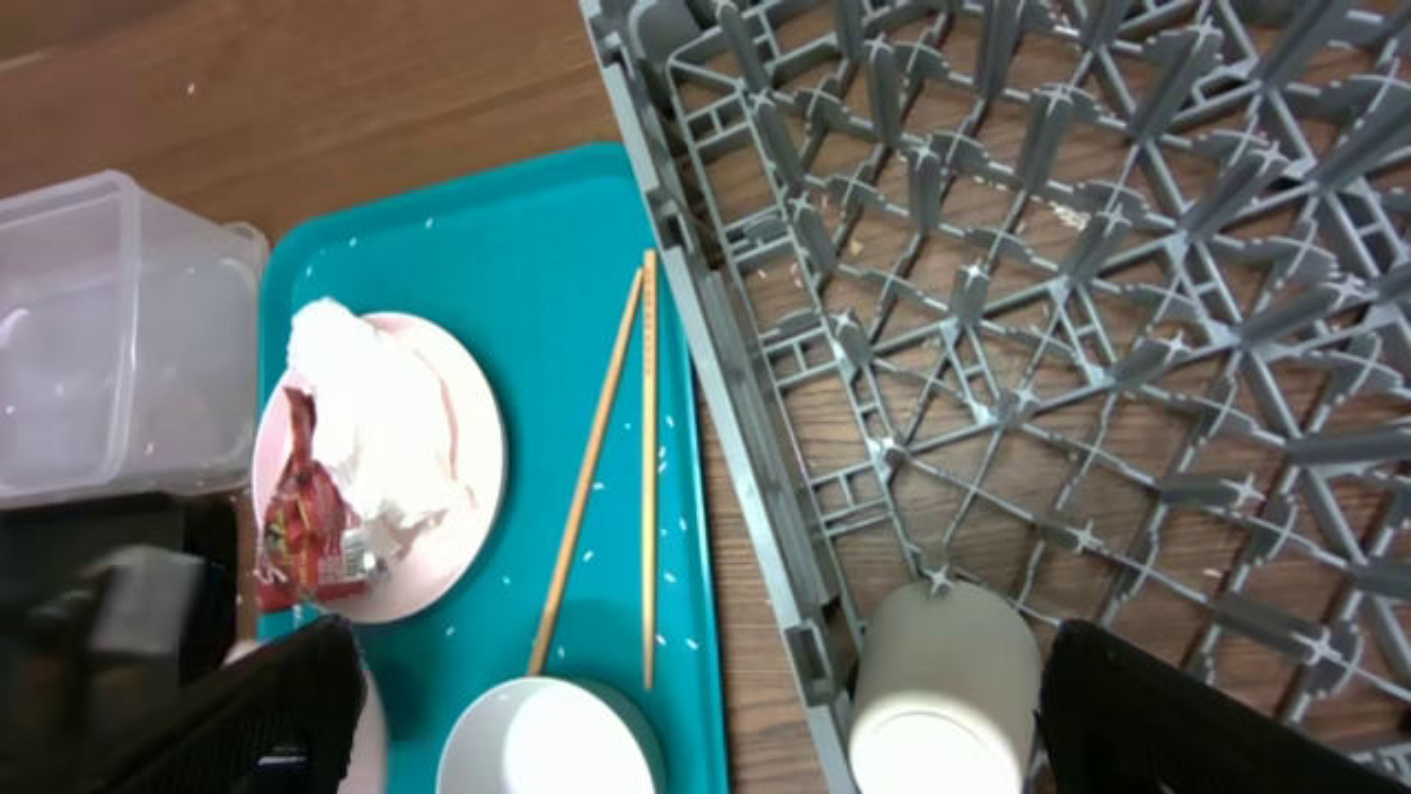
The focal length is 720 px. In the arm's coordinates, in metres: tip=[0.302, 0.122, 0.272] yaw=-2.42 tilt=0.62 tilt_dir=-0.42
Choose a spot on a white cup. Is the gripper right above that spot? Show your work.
White cup: pixel (949, 680)
Going straight down, the gripper lands at: (858, 530)
Error right in the image ≈ 0.038 m
Error up in the image ≈ -0.044 m
Image right, in the arm's axes = (cos(yaw), sin(yaw)) = (cos(-2.42), sin(-2.42)) = (-0.751, -0.661)
Image up, in the arm's axes = (-sin(yaw), cos(yaw)) = (0.661, -0.751)
Move = error right × image right + error up × image up = 0.038 × (-0.751, -0.661) + (-0.044) × (0.661, -0.751) = (-0.058, 0.008) m
Target = tip + move = (0.302, 0.122) + (-0.058, 0.008) = (0.244, 0.130) m
Distance to move = √((-0.058)² + 0.008²) = 0.059 m
Lined up (within 0.02 m)? 0.059 ≥ 0.02, so no
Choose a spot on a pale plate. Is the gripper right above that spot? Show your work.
Pale plate: pixel (444, 552)
Going straight down, the gripper lands at: (858, 530)
Error right in the image ≈ -0.242 m
Error up in the image ≈ -0.019 m
Image right, in the arm's axes = (cos(yaw), sin(yaw)) = (cos(-2.42), sin(-2.42)) = (-0.751, -0.661)
Image up, in the arm's axes = (-sin(yaw), cos(yaw)) = (0.661, -0.751)
Move = error right × image right + error up × image up = -0.242 × (-0.751, -0.661) + (-0.019) × (0.661, -0.751) = (0.169, 0.174) m
Target = tip + move = (0.302, 0.122) + (0.169, 0.174) = (0.471, 0.296) m
Distance to move = √(0.169² + 0.174²) = 0.243 m
Lined up (within 0.02 m)? 0.243 ≥ 0.02, so no
